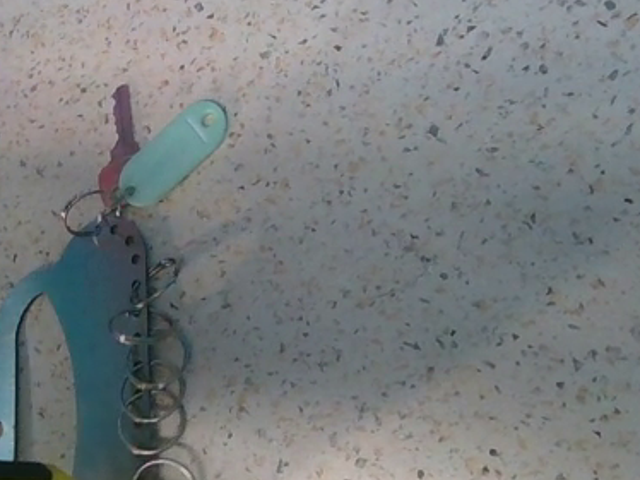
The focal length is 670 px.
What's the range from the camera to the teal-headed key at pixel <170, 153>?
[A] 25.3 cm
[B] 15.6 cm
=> [A] 25.3 cm
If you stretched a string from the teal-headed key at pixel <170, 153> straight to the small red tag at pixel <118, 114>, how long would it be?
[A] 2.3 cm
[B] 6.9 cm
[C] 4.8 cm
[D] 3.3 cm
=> [D] 3.3 cm
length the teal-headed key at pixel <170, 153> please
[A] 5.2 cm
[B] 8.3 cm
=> [A] 5.2 cm
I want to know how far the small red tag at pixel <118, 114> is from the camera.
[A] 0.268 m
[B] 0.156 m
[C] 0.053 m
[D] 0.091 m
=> [A] 0.268 m
